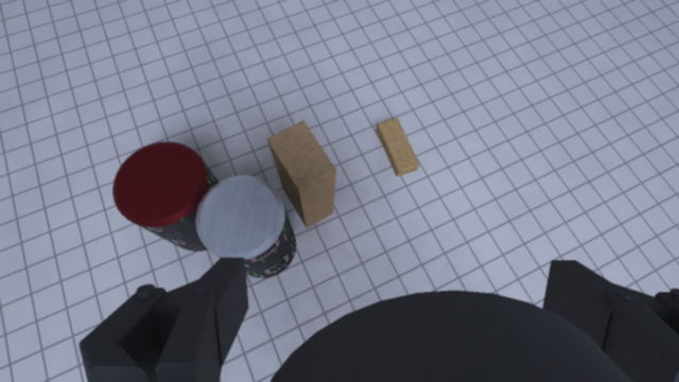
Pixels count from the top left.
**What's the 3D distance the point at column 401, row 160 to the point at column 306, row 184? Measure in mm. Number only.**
160

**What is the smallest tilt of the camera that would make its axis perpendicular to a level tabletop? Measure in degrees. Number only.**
20

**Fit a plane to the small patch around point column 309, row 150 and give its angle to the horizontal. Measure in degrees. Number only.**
0

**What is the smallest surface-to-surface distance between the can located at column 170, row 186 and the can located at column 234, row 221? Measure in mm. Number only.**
6

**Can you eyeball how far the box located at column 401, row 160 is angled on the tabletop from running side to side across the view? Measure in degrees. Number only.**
70

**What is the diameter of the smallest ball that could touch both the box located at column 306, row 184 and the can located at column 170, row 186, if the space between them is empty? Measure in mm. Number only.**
55

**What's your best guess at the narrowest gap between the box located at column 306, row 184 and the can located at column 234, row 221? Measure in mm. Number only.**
14

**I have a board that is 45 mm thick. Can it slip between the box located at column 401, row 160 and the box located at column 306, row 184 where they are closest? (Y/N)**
Y

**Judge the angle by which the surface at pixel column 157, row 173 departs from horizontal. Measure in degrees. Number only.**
0

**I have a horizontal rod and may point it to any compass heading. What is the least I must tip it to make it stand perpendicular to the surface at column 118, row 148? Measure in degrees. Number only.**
90

